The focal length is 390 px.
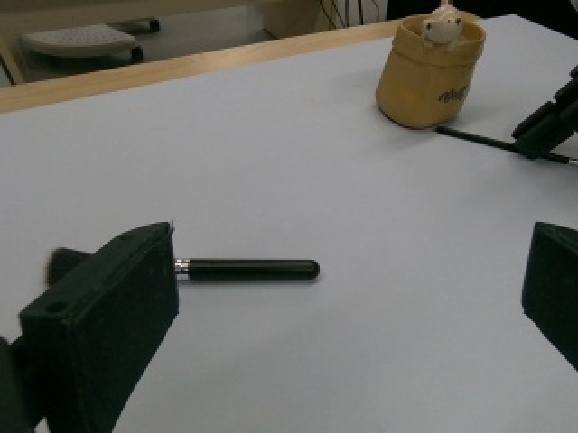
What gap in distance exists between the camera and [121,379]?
0.072 m

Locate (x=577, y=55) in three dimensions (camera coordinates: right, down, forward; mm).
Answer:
(389, -218, 504)

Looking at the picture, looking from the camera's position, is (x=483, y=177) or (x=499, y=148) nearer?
(x=483, y=177)

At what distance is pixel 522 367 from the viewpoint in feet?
0.637

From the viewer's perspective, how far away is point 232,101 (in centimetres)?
37.2

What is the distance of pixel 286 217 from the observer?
266 millimetres

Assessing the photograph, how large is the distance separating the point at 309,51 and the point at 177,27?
1783mm

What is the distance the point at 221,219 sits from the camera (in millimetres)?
263

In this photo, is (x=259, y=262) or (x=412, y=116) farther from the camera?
(x=412, y=116)

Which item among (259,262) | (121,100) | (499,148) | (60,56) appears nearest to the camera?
(259,262)

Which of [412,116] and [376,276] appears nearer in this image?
[376,276]

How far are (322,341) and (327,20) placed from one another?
5.392 feet

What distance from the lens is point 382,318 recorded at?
0.697 feet

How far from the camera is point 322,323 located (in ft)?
0.688

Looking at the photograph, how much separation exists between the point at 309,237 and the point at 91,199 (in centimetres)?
15.1

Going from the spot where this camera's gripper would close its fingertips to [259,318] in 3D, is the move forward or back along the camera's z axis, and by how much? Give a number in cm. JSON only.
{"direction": "forward", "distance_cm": 9.9}

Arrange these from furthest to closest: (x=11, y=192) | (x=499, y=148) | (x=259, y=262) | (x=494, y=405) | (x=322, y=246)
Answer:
(x=499, y=148), (x=11, y=192), (x=322, y=246), (x=259, y=262), (x=494, y=405)

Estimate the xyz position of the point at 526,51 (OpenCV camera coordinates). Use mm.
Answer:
(317, -220, 502)

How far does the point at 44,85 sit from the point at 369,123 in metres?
0.337

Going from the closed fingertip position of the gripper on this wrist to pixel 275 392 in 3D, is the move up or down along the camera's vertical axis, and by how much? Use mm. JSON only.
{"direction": "down", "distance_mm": 76}

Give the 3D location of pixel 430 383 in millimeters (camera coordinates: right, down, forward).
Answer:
(70, 82, 188)

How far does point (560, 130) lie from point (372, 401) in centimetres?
26.6

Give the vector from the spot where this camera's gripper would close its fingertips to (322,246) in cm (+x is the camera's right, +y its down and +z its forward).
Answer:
(0.5, 1.3, 13.7)

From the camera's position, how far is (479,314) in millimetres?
216

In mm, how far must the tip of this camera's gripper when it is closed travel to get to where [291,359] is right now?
106

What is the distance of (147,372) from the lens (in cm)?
18.8

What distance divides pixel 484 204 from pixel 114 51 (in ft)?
5.836
